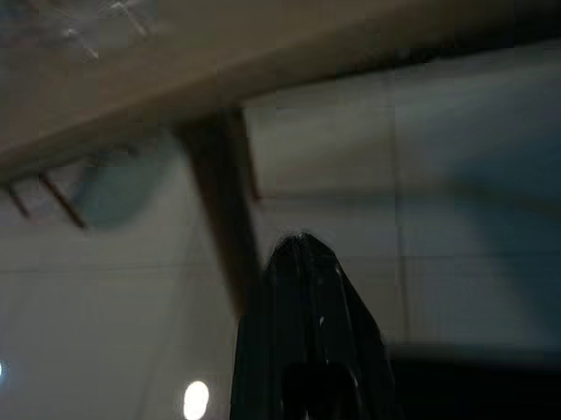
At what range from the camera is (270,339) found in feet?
0.231

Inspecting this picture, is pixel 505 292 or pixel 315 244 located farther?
pixel 505 292

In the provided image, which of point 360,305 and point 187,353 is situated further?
point 187,353

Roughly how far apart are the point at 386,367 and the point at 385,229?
2.857 ft

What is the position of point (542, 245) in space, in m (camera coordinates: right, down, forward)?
(0.574, 0.077, 0.808)

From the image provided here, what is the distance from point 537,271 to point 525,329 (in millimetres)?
131

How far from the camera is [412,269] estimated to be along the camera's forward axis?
0.837m

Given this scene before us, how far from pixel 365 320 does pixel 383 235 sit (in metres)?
0.856

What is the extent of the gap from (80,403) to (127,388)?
119 mm

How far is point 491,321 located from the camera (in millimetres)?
762

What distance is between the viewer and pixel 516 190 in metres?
0.877

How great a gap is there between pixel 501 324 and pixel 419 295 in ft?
0.545

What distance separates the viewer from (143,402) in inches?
31.54

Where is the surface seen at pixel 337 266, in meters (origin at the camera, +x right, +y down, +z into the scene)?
(0.013, 0.013, 0.086)

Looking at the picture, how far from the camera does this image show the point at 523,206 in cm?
85.4

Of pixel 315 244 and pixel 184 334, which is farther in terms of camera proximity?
pixel 184 334

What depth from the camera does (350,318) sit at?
0.072 metres

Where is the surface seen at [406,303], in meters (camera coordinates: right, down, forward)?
(0.271, 0.202, 0.800)

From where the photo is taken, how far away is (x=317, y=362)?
0.216ft

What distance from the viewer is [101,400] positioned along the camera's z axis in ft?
2.716

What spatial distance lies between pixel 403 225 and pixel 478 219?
167 mm
